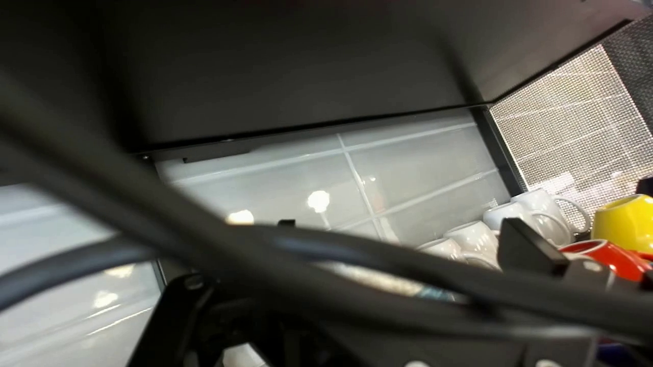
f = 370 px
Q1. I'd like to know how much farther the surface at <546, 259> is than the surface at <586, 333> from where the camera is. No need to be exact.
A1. 5 cm

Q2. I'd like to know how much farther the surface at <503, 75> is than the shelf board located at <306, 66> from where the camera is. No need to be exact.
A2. 28 cm

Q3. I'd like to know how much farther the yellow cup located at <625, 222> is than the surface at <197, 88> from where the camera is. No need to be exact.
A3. 11 cm

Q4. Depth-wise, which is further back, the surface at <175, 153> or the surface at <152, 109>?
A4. the surface at <175, 153>

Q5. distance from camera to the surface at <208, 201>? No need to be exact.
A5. 41 cm

